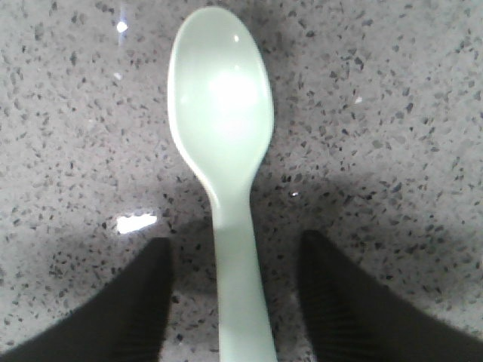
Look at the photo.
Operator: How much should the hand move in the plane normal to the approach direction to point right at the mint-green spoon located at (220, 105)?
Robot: left by 0.4 cm; up by 4.8 cm
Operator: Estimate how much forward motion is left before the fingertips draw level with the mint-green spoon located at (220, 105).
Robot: roughly 1.0 cm
